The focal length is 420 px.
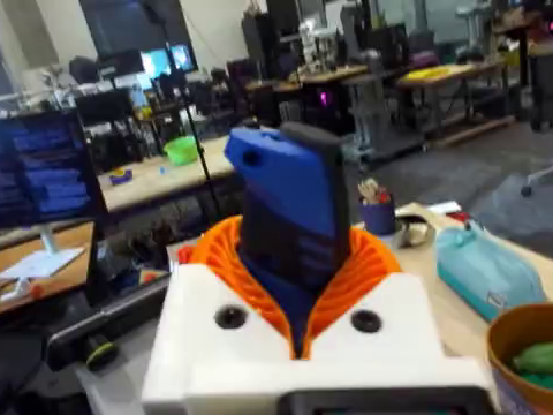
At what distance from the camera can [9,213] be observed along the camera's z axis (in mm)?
1192

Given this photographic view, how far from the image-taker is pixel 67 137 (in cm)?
113.9

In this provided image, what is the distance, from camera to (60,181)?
117.2 cm

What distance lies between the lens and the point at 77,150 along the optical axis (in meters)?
1.150

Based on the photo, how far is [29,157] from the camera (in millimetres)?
1148

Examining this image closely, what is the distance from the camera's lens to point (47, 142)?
1.139m

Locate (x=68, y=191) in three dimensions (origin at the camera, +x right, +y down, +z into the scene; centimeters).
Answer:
(-57.7, -4.4, 118.2)

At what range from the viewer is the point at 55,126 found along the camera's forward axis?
44.40 inches

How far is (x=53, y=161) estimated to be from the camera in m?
1.155

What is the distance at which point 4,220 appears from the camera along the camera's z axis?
119.8 cm
